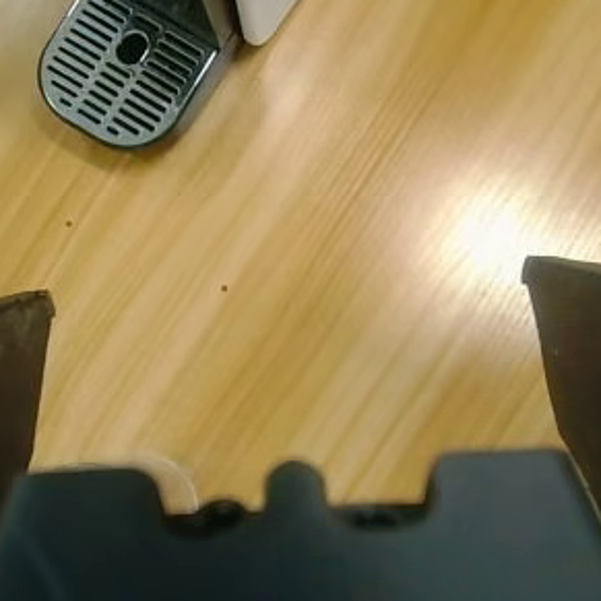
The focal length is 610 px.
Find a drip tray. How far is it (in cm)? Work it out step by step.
Position in the image: (122, 73)
Endpoints: (54, 33), (186, 110)
Apparent span = √((186 - 54)² + (110 - 33)²) = 153 px
Physical span ≈ 8.4 cm
Depth = focal length × physical span / apparent span = 610 × 8.4 / 153 = 33.5 cm
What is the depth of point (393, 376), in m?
0.33
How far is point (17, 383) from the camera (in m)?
0.11
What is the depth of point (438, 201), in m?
0.34
